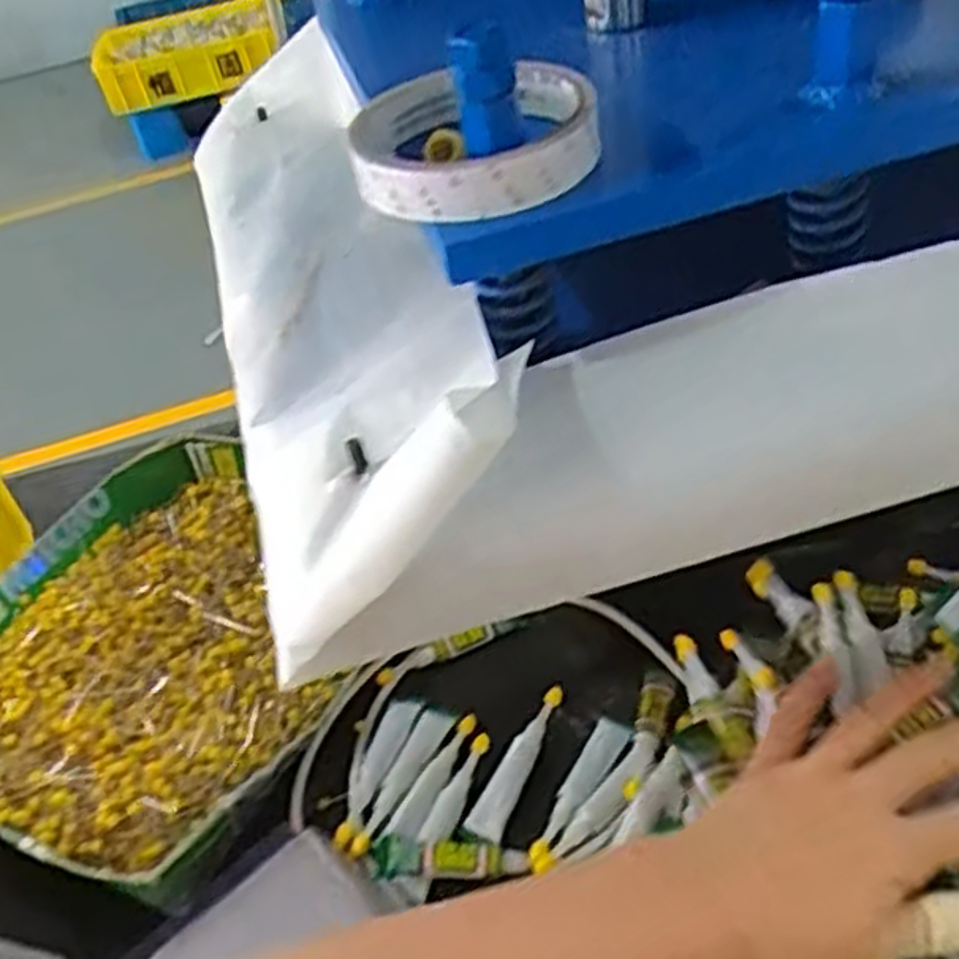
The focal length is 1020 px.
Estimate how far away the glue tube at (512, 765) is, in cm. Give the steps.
Edge pixels: (552, 687), (484, 840)
Real span ≈ 7.5 cm
Span in the image = √((552 − 484)² + (840 − 687)²) = 167 px
Distance = focal length × real span ÷ span in the image = 1020 × 7.5 ÷ 167 = 45.8 cm
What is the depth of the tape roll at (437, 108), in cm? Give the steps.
Edge pixels: (349, 158), (599, 128)
Real span ≈ 8.8 cm
Span in the image = √((599 − 349)² + (158 − 128)²) = 252 px
Distance = focal length × real span ÷ span in the image = 1020 × 8.8 ÷ 252 = 35.6 cm
